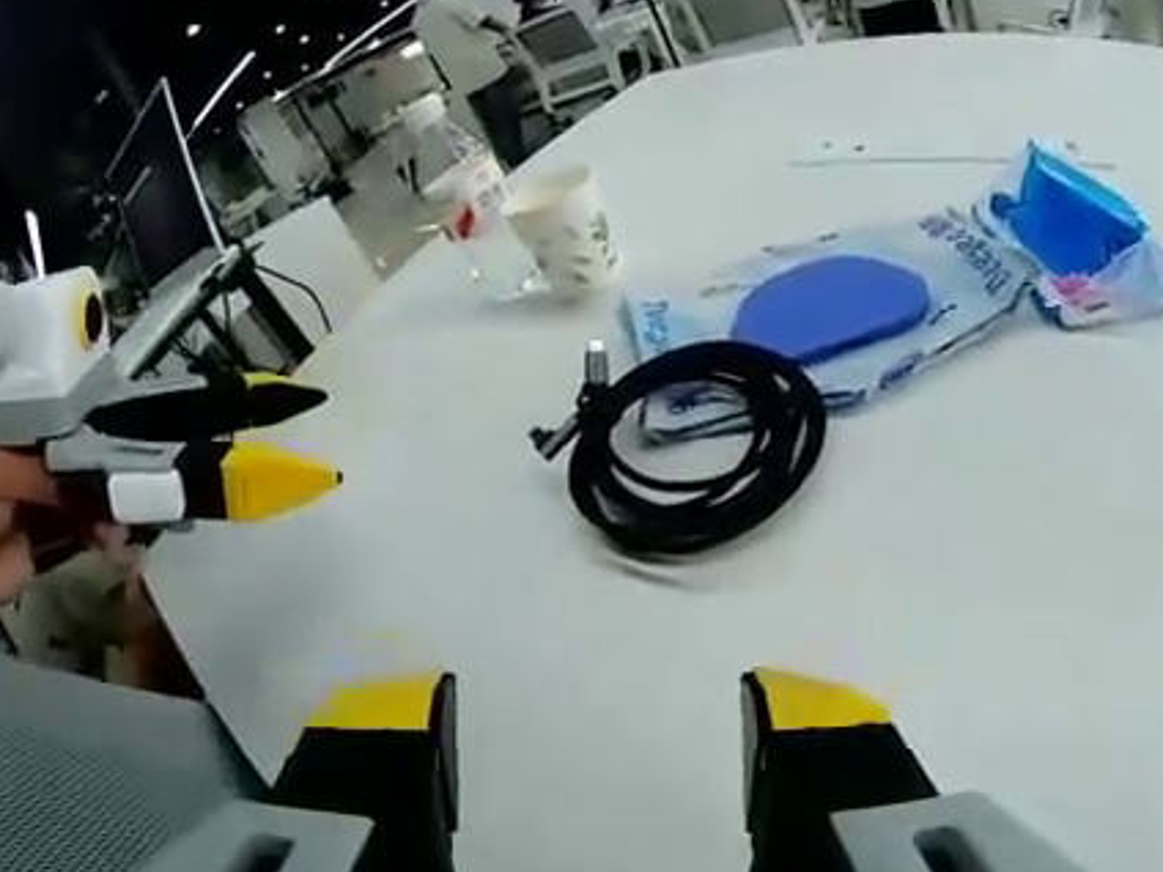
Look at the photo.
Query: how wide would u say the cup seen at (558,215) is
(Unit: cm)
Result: 5.5 centimetres, roughly.
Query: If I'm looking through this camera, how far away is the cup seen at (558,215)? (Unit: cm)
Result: The cup seen at (558,215) sits about 35.5 centimetres away.
